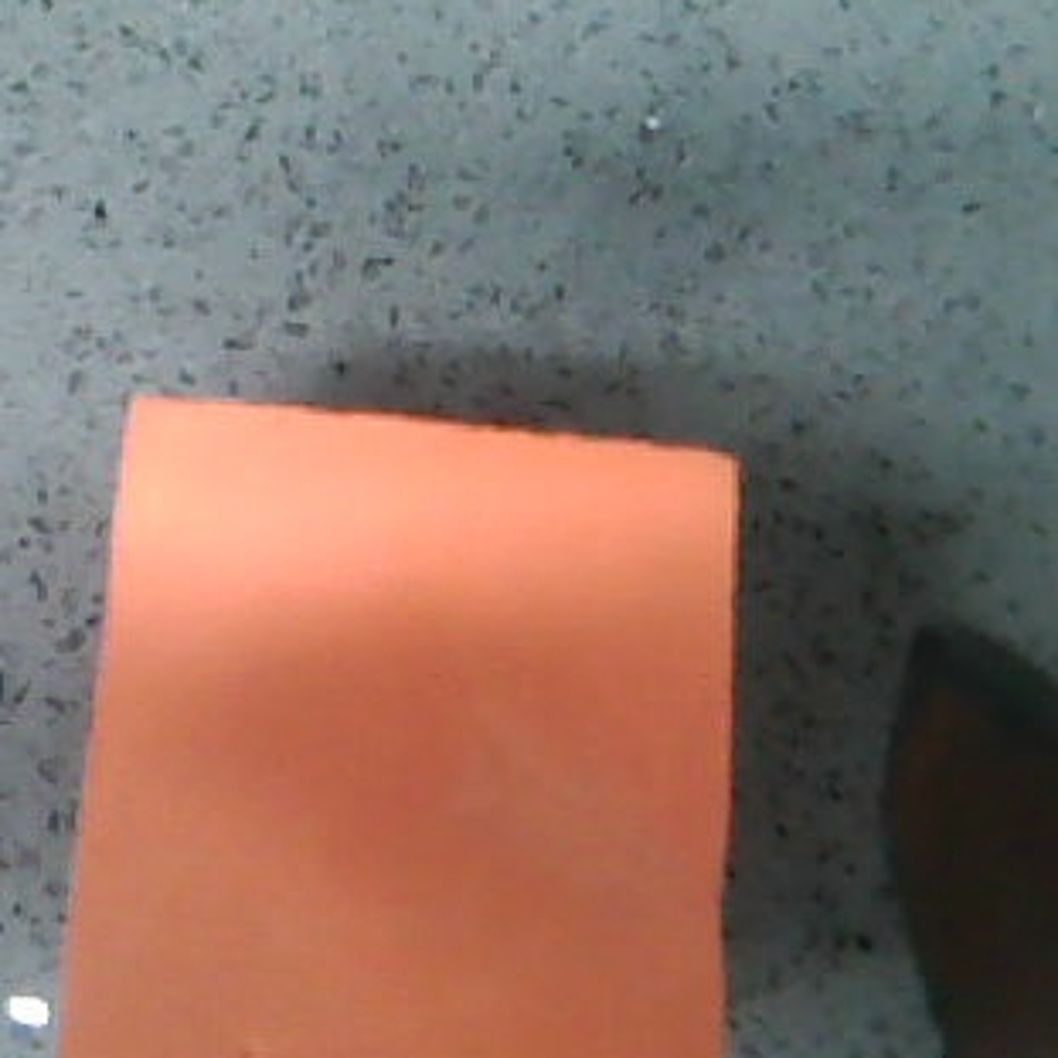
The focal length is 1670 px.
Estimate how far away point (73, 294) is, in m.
0.229
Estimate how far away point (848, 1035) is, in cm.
20.7
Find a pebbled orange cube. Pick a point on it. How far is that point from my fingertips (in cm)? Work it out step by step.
Where the fingertips would meet: pixel (385, 767), depth ≈ 11.7 cm
Pebbled orange cube: pixel (409, 787), depth ≈ 15.3 cm
Ahead = object depth − fingertip depth = 15.3 − 11.7 = 3.6 cm
Right of the fingertips ≈ 0.3 cm
Down from the fingertips ≈ 1.2 cm
Total distance = √(ahead² + right² + down²) = √(3.6² + 0.3² + 1.2²) = 3.8 cm
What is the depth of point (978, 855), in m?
0.101
